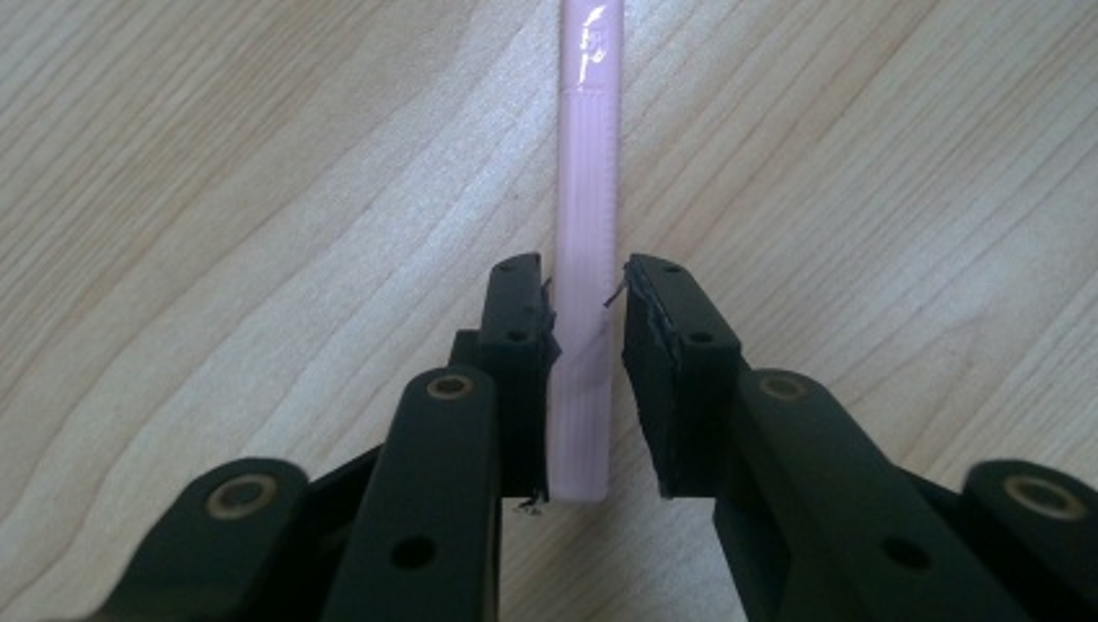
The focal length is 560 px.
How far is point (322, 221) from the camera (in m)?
0.121
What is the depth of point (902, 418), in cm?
12.7
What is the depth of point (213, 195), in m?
0.120
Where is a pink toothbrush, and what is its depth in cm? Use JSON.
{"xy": [586, 244], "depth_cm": 11.6}
